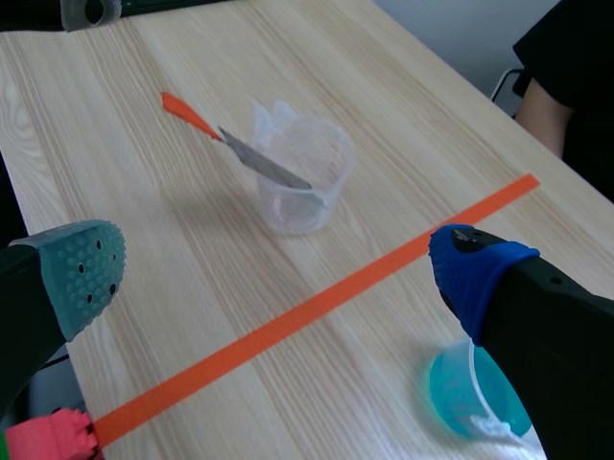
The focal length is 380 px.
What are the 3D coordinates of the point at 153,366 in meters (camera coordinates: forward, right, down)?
(0.303, -0.129, 0.113)

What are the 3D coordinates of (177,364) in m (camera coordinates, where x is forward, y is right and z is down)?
(0.306, -0.110, 0.112)

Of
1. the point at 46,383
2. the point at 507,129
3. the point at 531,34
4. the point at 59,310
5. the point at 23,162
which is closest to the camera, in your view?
the point at 59,310

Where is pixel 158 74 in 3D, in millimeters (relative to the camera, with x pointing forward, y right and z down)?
(487, -201, -202)

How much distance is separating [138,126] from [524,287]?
0.453 meters

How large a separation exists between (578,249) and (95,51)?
2.145 feet

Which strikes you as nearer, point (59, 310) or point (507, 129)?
point (59, 310)

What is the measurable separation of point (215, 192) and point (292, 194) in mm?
120

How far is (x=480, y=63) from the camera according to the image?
874 mm

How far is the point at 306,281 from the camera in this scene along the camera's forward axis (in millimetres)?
361

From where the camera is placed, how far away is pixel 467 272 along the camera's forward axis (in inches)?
3.74

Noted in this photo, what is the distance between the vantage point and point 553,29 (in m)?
0.536

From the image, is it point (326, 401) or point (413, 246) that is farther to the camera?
point (413, 246)

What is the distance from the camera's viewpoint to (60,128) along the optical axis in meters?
0.418

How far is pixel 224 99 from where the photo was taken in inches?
18.84

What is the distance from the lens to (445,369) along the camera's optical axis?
291mm

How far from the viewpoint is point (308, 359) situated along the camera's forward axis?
0.322 m

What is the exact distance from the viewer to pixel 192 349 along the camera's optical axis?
31.4cm

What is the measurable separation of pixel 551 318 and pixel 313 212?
28.8 centimetres

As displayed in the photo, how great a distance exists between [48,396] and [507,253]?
0.336 meters

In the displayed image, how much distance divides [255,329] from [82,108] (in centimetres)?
33.7

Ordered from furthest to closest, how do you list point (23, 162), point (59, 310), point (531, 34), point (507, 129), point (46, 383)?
1. point (531, 34)
2. point (507, 129)
3. point (23, 162)
4. point (46, 383)
5. point (59, 310)

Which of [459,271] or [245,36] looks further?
[245,36]
